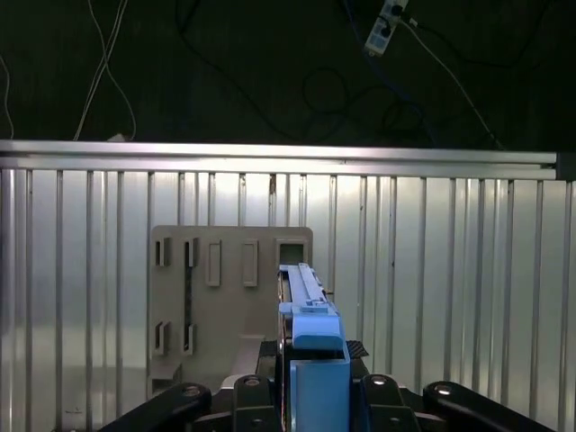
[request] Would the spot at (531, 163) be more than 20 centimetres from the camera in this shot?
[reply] yes
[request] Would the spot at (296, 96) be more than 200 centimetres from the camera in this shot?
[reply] no
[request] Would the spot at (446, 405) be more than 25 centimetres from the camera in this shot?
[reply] no
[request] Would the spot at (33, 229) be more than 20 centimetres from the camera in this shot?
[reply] yes
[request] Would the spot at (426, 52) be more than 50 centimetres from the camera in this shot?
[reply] yes
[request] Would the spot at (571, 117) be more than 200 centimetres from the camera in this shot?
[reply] no
